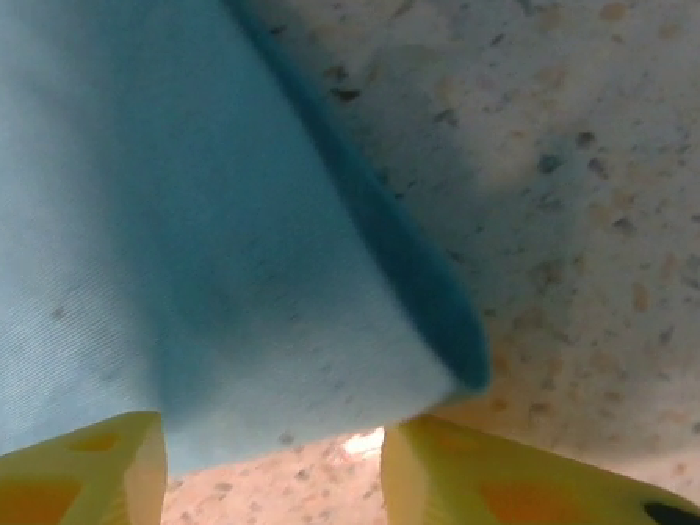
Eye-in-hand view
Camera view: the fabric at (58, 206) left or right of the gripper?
left
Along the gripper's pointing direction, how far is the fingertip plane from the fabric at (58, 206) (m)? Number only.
0.023
